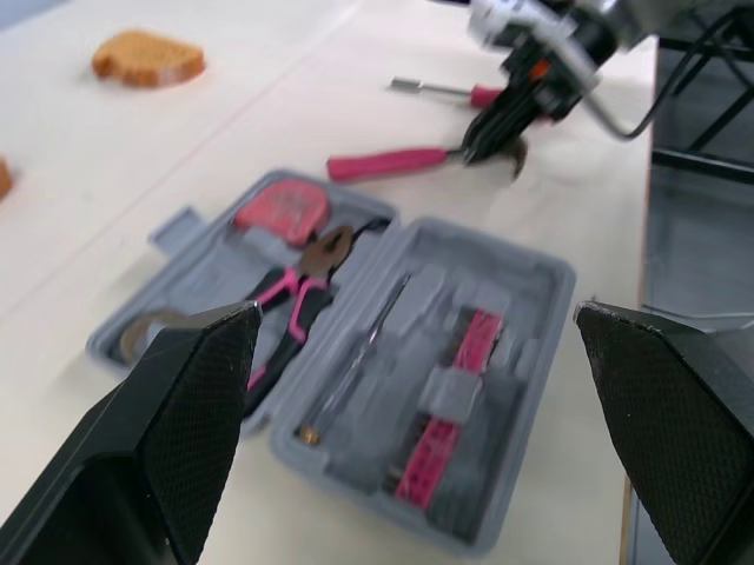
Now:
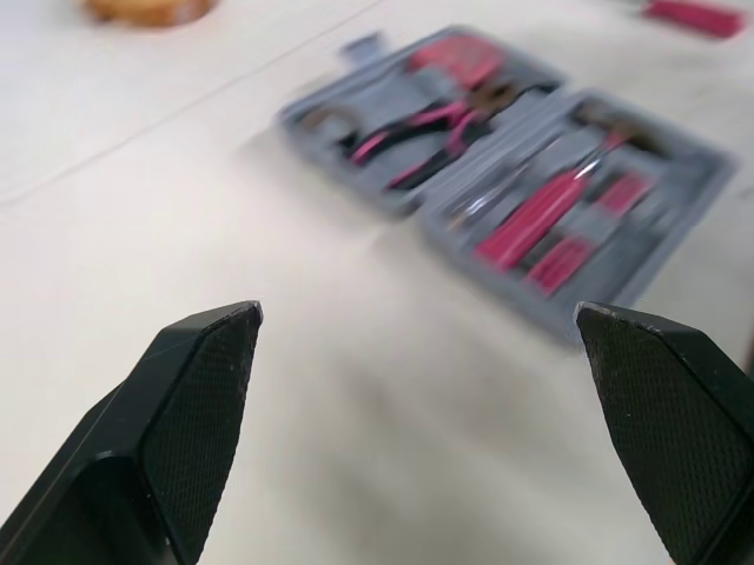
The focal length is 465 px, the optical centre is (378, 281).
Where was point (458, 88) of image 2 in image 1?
[289, 251]
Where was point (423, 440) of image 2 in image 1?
out of view
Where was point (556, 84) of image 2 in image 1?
[387, 219]
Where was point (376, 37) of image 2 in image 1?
[189, 212]
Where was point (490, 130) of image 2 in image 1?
[332, 295]
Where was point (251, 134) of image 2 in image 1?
[62, 371]
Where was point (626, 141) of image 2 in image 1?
[469, 270]
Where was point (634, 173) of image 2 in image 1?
[485, 308]
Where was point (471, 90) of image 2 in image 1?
[302, 249]
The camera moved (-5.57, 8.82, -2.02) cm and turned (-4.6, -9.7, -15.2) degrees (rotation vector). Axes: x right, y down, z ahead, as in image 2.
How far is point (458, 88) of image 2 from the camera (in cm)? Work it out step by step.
Same point in image 1: (289, 251)
Lens distortion: small
With the camera's turn undone = (289, 251) rotated by (4.6, 9.7, 15.2) degrees = (383, 202)
Parallax in y = 202 - 88 = 114 px
Pixels from centre = 202 - 281 = -79 px
Depth = (focal length * move down - pixels from centre * move ahead) / parallax = (465 * 8.82 - (-79) * (-2.02)) / 114 = (4101.3 - 159.58) / 114 = 3941.72 / 114 = 34.6 cm
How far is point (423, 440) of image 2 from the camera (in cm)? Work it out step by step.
Same point in image 1: out of view, so can't triangulate
Depth ≈ 19.6 cm
